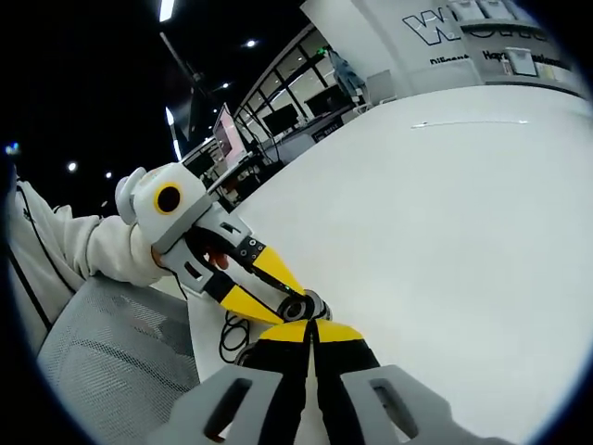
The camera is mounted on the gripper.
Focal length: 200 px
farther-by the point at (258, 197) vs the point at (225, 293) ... 42.1cm
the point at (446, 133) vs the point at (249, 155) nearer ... The point at (446, 133)
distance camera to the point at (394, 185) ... 23.2cm
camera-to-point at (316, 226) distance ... 25.9cm
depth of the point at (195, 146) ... 414.8cm
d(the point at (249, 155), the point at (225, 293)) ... 67.2cm
